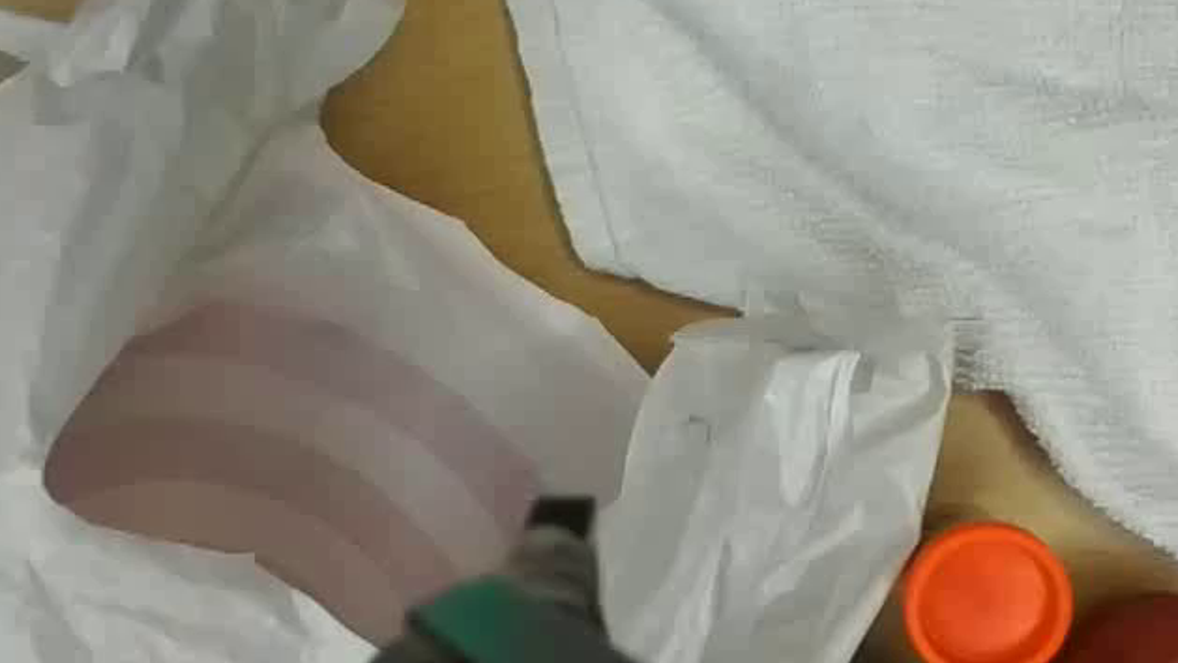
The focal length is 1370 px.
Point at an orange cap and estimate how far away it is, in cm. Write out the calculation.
Location: (982, 577)
Edge pixels: (903, 604), (1072, 604)
Apparent span = 1072 - 903 = 169 px
Physical span: about 5.2 cm
Distance = focal length * physical span / apparent span = 1370 * 5.2 / 169 = 42.2 cm
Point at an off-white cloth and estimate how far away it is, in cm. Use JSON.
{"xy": [1032, 72], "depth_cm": 44.7}
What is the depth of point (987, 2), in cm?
44.5
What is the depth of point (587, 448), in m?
0.474
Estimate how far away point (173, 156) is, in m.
0.347
